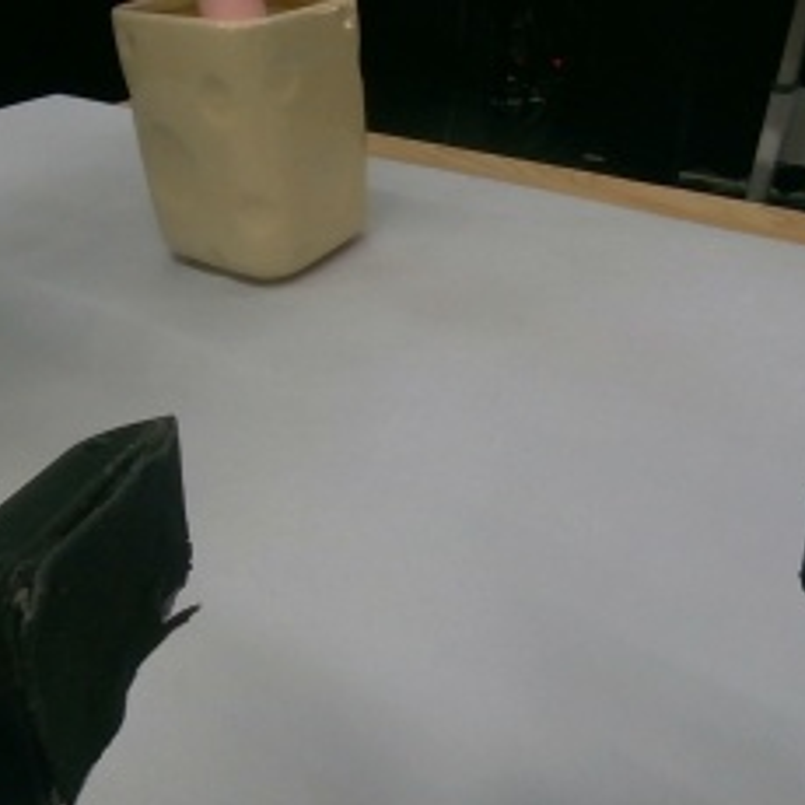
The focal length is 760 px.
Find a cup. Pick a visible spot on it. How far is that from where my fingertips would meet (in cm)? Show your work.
Where the fingertips would meet: pixel (479, 463), depth ≈ 11.2 cm
Cup: pixel (246, 145), depth ≈ 30.5 cm
Forward = object depth - fingertip depth = 30.5 - 11.2 = 19.3 cm
Right of the fingertips ≈ -7.8 cm
Down from the fingertips ≈ -11.7 cm
Total distance = sqrt(forward^2 + right^2 + down^2) = sqrt(19.3^2 + (-7.8)^2 + (-11.7)^2) = 23.9 cm
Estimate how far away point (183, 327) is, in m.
0.321
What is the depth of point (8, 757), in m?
0.063
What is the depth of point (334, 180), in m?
0.345
